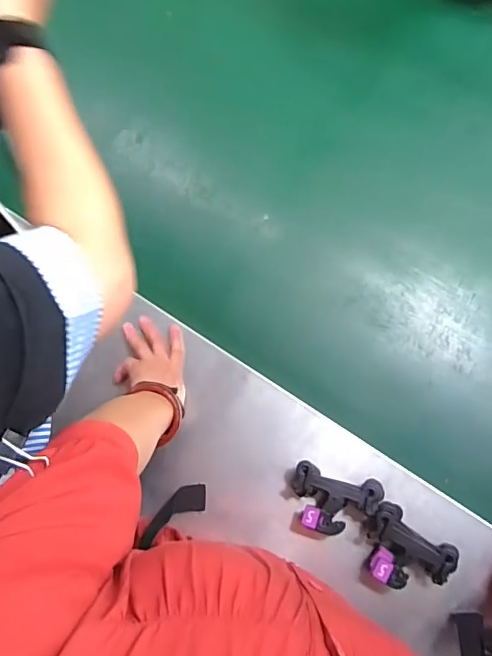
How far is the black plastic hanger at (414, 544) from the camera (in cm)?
58.4
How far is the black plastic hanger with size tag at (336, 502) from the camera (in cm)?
59.8
